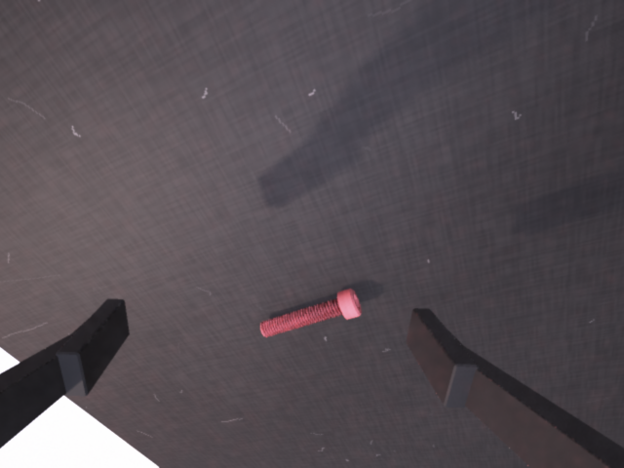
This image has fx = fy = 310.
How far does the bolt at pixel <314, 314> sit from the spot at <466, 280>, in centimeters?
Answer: 8.4
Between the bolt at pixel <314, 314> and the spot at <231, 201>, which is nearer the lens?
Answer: spot at <231, 201>
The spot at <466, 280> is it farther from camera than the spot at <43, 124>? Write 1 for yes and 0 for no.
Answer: 1
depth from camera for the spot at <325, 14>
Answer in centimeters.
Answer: 11.3
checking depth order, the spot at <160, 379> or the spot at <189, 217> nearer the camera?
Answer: spot at <189, 217>
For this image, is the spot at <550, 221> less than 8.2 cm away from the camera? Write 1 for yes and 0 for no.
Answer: 0
